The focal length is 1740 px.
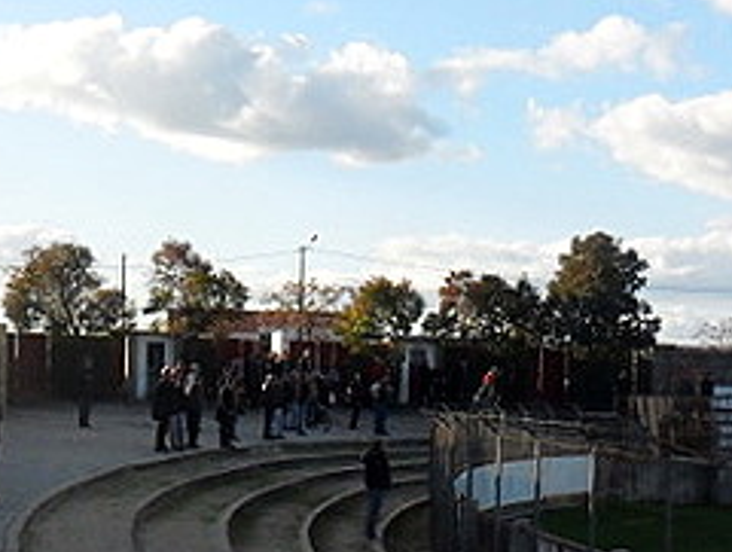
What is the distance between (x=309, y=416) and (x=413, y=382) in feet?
37.3

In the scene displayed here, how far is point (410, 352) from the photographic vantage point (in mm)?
52201

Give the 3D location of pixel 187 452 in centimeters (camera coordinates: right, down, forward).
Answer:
(-305, 303, 2978)

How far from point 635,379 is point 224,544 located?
28988 millimetres

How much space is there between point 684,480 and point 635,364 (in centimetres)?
1809

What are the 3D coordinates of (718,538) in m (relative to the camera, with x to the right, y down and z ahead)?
(5.33, 3.96, 25.99)

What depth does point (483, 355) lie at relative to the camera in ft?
173

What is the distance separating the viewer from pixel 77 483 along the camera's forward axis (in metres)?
23.9

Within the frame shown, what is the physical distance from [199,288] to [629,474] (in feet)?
168

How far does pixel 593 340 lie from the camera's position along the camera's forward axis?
71.0 meters

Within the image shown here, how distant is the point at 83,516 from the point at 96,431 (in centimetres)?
1428

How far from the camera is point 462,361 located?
170 feet

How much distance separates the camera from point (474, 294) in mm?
72628

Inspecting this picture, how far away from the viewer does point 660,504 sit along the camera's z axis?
101 feet

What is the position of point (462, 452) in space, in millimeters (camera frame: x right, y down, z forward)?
(1331, 2452, 23997)

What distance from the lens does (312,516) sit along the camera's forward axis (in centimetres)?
2688

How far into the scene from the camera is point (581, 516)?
26.5m
